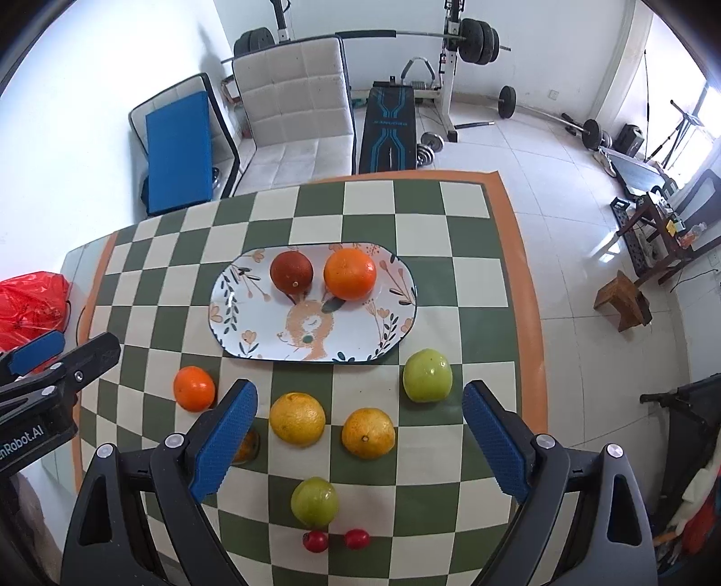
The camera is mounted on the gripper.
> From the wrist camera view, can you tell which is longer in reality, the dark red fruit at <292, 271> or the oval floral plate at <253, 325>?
the oval floral plate
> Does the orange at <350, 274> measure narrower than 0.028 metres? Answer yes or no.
no
